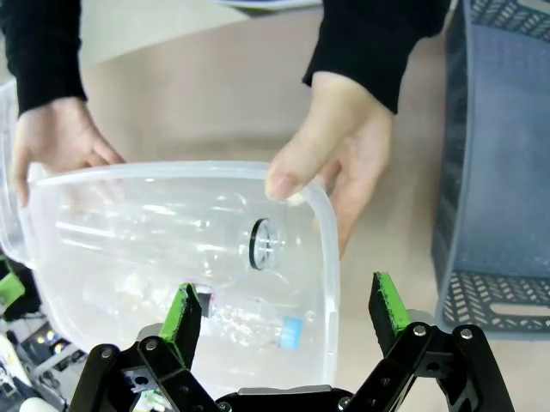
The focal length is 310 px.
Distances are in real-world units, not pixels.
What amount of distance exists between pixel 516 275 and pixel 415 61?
0.28 meters

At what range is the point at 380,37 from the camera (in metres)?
0.17

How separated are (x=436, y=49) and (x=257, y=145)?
0.23 m

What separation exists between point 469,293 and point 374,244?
0.12 metres

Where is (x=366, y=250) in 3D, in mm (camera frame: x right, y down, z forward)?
(105, 44, 349)

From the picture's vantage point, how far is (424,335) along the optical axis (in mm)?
91

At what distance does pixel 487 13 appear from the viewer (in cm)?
21.2

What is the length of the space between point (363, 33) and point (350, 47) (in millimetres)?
14

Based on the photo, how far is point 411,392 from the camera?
0.37 m

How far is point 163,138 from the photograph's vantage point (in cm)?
40.1

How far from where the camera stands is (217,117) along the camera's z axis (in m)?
0.37

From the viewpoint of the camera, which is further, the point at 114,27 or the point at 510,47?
the point at 114,27

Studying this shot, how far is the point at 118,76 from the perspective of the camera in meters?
0.41

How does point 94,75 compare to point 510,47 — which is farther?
point 94,75

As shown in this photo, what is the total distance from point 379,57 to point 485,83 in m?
0.19

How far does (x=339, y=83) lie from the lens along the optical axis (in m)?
0.18

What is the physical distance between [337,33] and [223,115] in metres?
0.21

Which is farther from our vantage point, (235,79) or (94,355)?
(235,79)

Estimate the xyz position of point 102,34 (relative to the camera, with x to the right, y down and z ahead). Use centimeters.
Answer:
(-89.2, -91.8, 124.7)

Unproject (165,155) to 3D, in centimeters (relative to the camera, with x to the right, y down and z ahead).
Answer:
(-15.1, -7.8, 40.6)

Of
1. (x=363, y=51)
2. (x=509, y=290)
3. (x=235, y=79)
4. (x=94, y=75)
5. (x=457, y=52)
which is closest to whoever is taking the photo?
(x=363, y=51)

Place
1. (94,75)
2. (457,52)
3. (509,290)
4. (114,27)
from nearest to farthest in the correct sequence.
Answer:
(457,52) → (509,290) → (94,75) → (114,27)

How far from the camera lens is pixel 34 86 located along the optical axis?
227 millimetres
